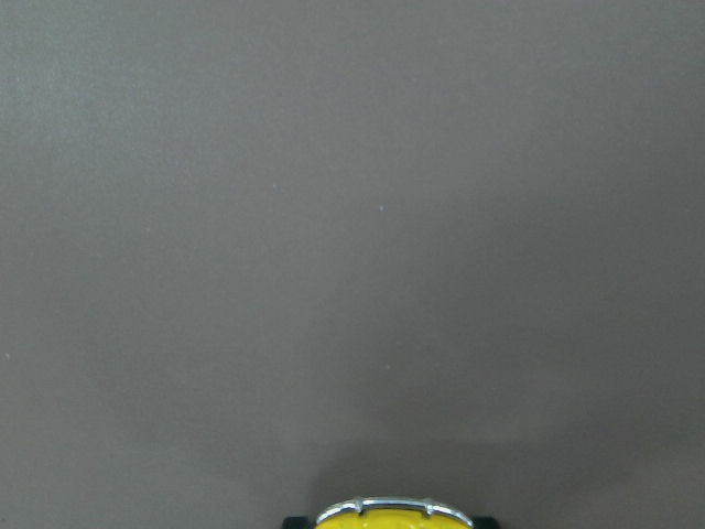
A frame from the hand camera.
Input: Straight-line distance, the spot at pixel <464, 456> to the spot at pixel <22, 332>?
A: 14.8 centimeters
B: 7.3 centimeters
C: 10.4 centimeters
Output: A
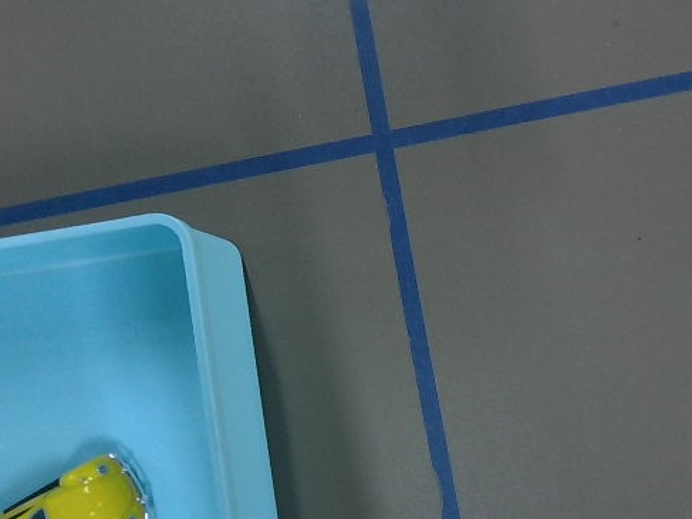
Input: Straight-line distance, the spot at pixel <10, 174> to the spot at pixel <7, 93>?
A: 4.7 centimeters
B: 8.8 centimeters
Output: A
